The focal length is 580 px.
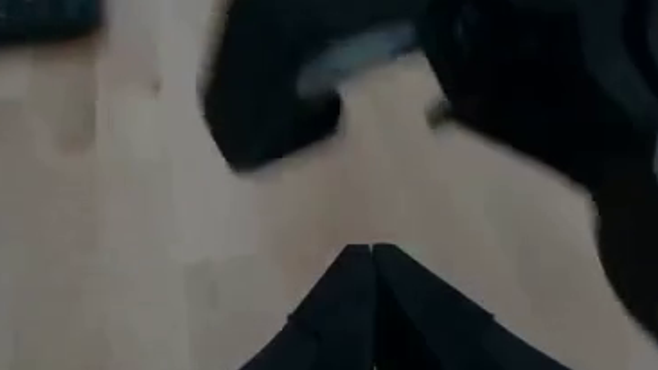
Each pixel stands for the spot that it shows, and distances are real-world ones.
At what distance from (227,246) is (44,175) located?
12.0 cm

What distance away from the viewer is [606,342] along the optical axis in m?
0.29

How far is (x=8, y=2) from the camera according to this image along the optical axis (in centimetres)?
39.7

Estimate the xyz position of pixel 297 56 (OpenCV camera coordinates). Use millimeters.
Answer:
(-6, -24, 110)

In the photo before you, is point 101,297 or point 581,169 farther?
point 101,297

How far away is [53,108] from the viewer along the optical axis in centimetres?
36.7

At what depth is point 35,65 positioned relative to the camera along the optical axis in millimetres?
387

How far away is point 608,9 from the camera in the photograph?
146mm

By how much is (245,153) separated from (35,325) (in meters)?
0.21

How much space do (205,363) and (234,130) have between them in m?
0.18

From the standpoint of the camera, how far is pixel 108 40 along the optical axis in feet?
1.32

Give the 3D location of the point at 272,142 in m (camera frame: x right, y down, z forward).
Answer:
(-0.013, -0.010, 0.135)

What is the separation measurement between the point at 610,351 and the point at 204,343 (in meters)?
0.20

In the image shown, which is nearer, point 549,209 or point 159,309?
point 159,309

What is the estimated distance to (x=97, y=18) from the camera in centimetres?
40.7

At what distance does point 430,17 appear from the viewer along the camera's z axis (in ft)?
0.48

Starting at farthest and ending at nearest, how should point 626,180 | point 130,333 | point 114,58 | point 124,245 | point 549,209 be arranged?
point 114,58 > point 549,209 > point 124,245 > point 130,333 > point 626,180

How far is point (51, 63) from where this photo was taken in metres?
0.39

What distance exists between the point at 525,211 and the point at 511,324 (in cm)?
7.1

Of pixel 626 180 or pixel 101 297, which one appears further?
pixel 101 297

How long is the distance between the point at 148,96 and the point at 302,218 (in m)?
0.14

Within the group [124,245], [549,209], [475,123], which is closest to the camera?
[475,123]

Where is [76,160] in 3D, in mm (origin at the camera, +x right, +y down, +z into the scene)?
(-151, -14, 344)
